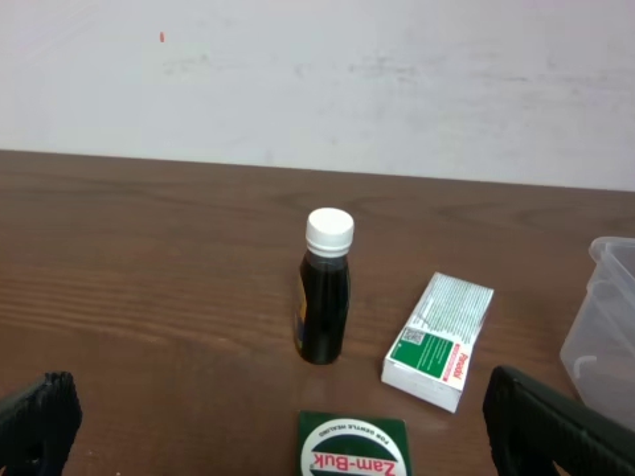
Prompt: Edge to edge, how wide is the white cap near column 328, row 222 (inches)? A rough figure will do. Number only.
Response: 1

